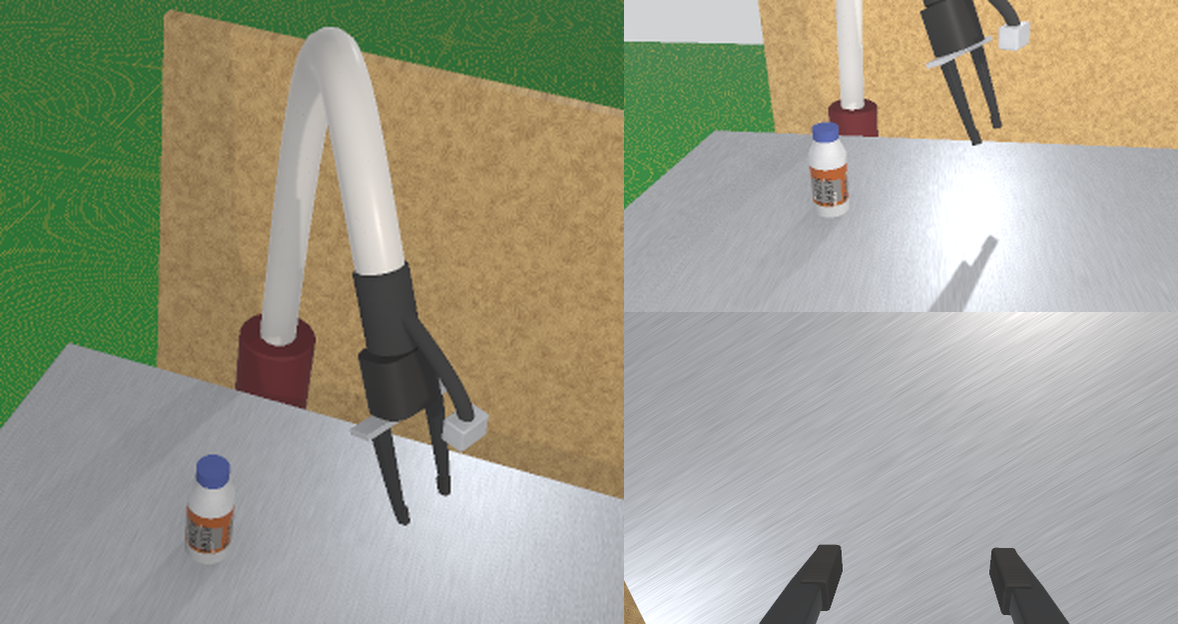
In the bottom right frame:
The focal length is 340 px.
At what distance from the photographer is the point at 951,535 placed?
0.191 meters

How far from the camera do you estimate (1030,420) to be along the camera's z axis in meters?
0.190

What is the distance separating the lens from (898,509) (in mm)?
194

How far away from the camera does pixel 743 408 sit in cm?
20.7

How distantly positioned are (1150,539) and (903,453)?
0.141 m

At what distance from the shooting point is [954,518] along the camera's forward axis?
19.1 centimetres

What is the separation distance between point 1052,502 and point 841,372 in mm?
142

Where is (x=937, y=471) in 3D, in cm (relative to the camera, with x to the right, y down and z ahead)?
(2.1, 0.2, 19.4)

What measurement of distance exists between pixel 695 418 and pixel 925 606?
0.176 meters

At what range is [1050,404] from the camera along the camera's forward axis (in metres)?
0.190

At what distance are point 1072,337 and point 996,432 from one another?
0.223 ft

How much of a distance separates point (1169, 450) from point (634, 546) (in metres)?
0.312

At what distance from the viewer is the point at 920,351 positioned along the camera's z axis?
0.651ft

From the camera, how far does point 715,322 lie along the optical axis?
211 millimetres

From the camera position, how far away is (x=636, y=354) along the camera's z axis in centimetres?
21.5

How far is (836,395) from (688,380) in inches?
3.64

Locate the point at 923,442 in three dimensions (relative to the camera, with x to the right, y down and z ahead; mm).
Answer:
(13, -15, 195)

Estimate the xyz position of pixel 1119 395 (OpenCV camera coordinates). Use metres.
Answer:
(0.121, -0.040, 0.187)
